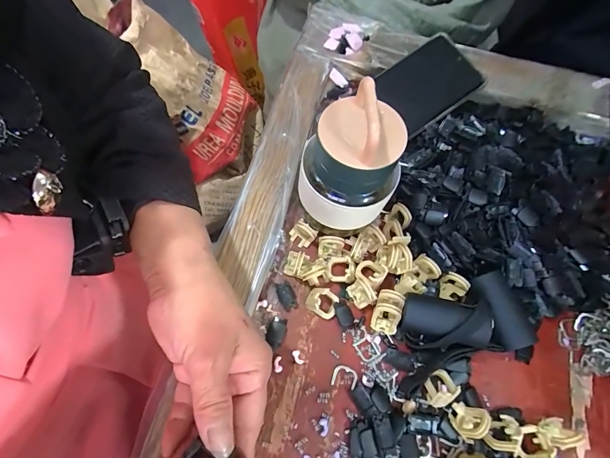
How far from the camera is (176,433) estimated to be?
0.197 meters

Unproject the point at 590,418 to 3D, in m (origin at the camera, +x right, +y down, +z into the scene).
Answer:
(0.225, 0.149, 0.261)

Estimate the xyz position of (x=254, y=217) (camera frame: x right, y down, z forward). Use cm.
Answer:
(-4.4, -1.0, 29.3)

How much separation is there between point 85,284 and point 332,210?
20.2 centimetres

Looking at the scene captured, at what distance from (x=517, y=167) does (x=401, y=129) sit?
0.157m

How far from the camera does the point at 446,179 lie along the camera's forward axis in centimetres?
30.2

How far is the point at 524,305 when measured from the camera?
281 mm

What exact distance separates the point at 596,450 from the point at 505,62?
0.366m

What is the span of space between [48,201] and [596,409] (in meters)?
0.397

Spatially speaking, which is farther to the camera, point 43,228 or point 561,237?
point 561,237

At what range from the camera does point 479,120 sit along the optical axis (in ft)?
1.084

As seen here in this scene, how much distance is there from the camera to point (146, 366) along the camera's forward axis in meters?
0.309

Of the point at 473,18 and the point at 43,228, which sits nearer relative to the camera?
the point at 43,228

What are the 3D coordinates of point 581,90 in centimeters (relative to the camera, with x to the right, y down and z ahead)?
(28.9, -14.4, 34.5)

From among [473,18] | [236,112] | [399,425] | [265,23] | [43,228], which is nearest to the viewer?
[43,228]

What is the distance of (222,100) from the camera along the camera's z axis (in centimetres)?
76.4

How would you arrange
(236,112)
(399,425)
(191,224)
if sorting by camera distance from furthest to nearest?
(236,112) > (399,425) > (191,224)

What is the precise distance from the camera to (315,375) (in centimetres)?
26.2

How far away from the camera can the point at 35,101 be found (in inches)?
5.99

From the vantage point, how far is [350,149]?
21.4 cm

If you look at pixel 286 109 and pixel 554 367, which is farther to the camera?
pixel 286 109

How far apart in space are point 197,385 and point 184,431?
0.044m

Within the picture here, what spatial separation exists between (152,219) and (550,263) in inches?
12.48
